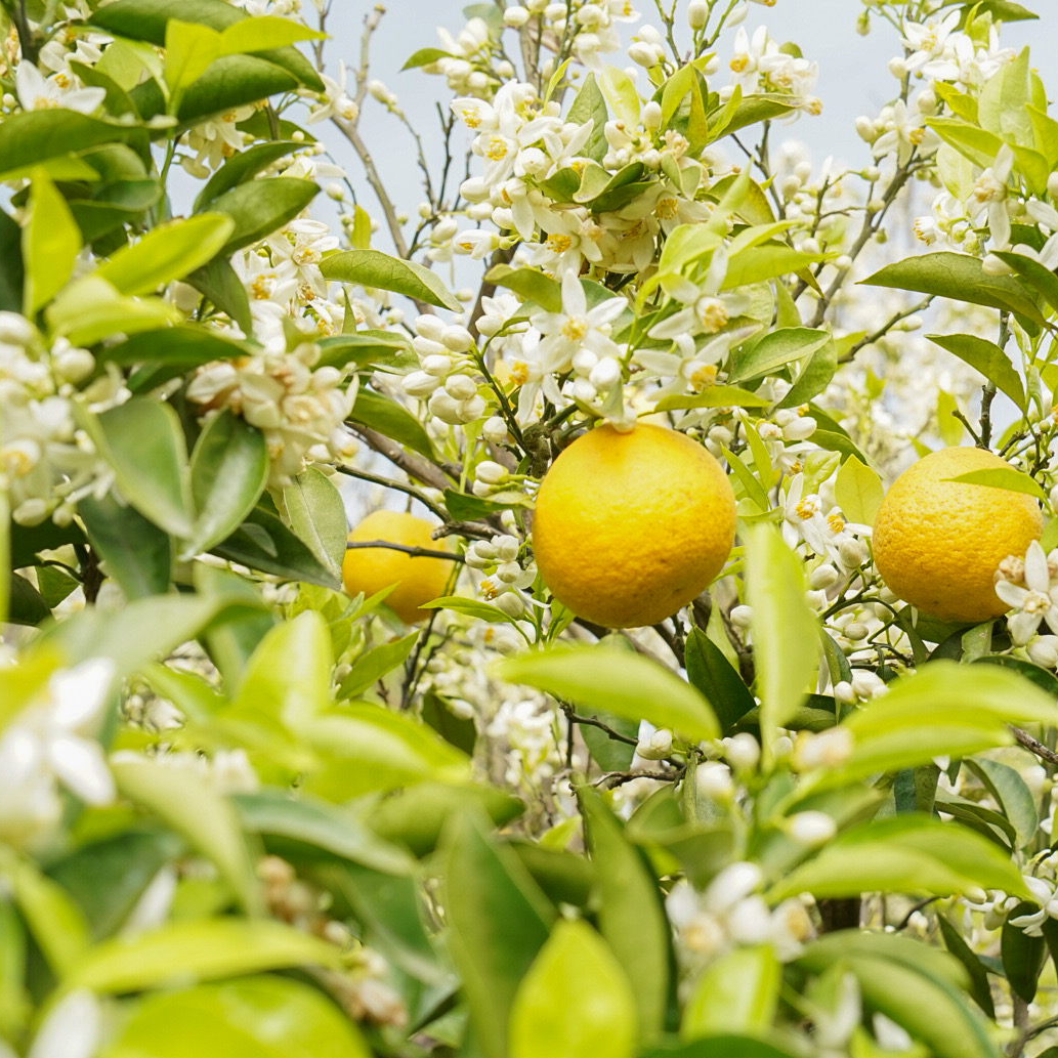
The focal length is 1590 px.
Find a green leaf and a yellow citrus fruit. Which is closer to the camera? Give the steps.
Green leaf: pixel (197, 953), depth ≈ 40.9 cm
Yellow citrus fruit: pixel (632, 523), depth ≈ 71.9 cm
Depths: 40.9 < 71.9
Closer: green leaf
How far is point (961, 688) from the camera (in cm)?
50.0
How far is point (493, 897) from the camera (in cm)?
47.8
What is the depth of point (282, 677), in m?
0.530
